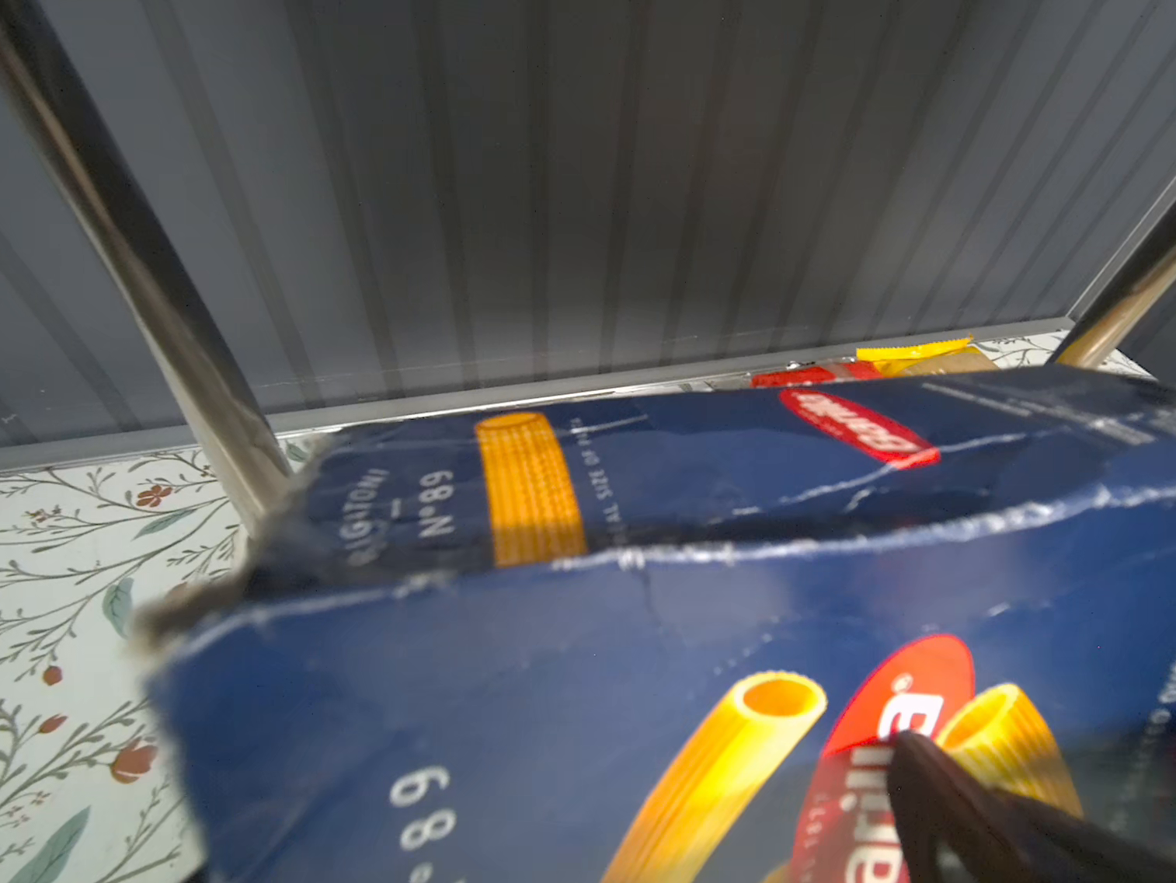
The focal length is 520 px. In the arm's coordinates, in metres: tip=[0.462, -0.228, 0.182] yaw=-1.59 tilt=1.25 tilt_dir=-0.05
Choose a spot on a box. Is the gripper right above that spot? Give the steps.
Box: at (1105, 604)
Going straight down, the gripper lands at: (628, 770)
Offset right in the picture ≈ 0.081 m
Offset up in the picture ≈ 0.018 m
Picture right, in the arm's axes = (cos(yaw), sin(yaw)) = (cos(-1.59), sin(-1.59)) = (-0.019, -1.000)
Picture up, in the arm's axes = (-sin(yaw), cos(yaw)) = (1.000, -0.019)
Move = offset right × picture right + offset up × picture up = 0.081 × (-0.019, -1.000) + 0.018 × (1.000, -0.019) = (0.016, -0.081) m
New position = tip + move = (0.462, -0.228) + (0.016, -0.081) = (0.478, -0.309) m
Distance to move = √(0.016² + (-0.081)²) = 0.083 m
Lined up (within 0.02 m)? 0.083 ≥ 0.02, so no
